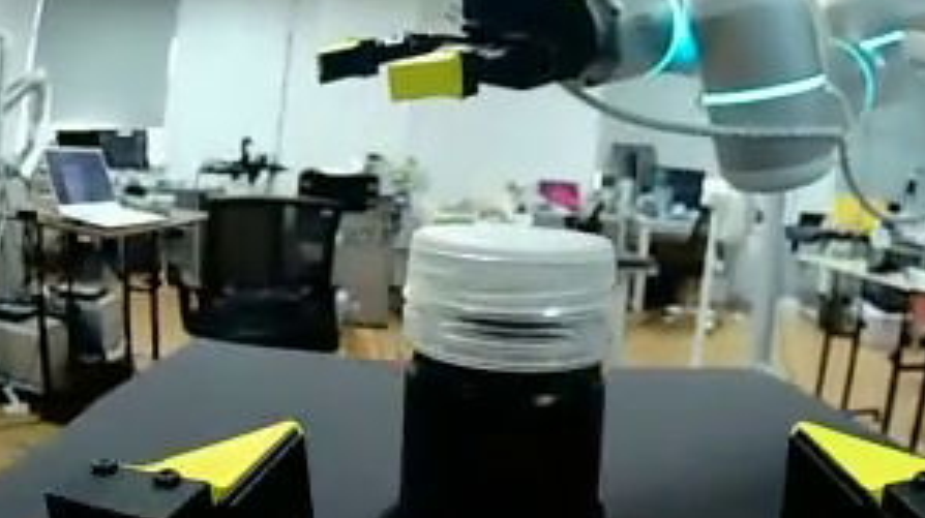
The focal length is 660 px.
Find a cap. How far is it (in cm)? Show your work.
Position in the image: (501, 299)
Edge pixels: (405, 297), (609, 297)
Apparent span = 609 - 405 = 204 px
Real span ≈ 3.5 cm
Depth = focal length * real span / apparent span = 660 * 3.5 / 204 = 11.3 cm
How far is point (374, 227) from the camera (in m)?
4.051
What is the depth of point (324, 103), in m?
4.544
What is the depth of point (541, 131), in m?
4.682
